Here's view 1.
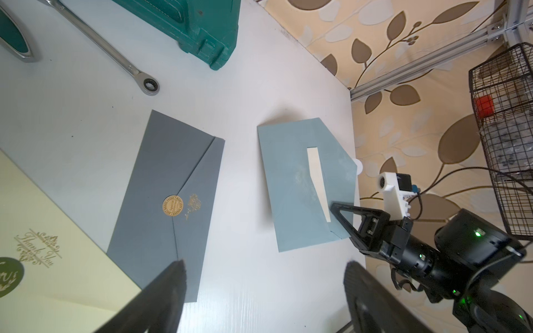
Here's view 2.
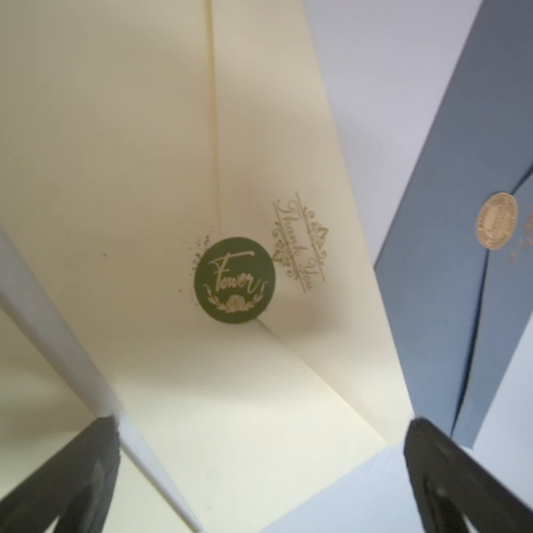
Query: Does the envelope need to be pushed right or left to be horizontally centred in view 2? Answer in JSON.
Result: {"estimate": "right"}
